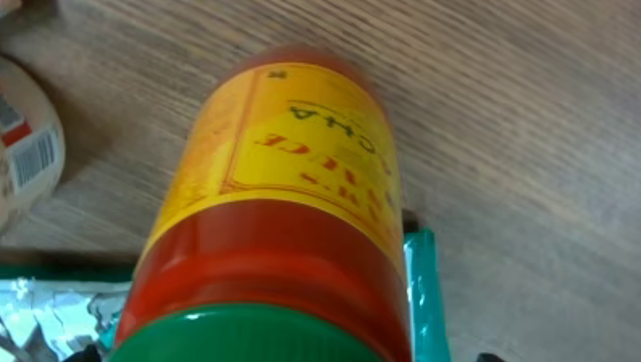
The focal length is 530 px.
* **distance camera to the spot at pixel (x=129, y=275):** 21 cm
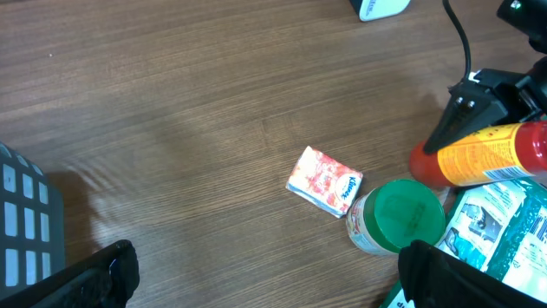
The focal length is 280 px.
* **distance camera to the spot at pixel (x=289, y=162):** 35 cm
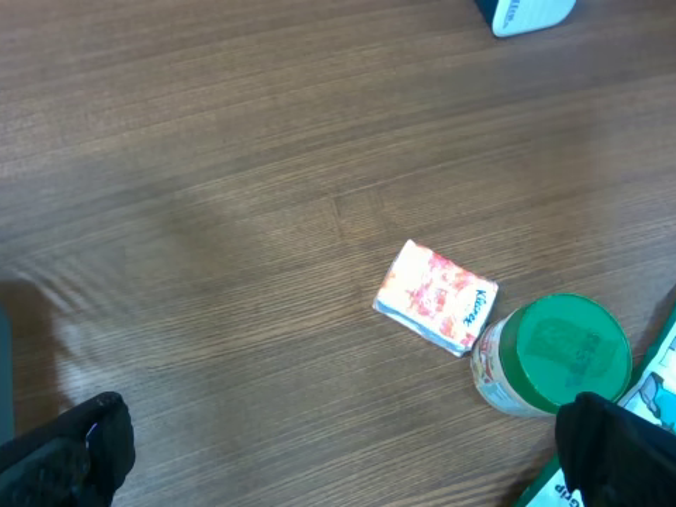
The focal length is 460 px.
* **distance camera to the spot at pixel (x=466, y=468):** 30 cm
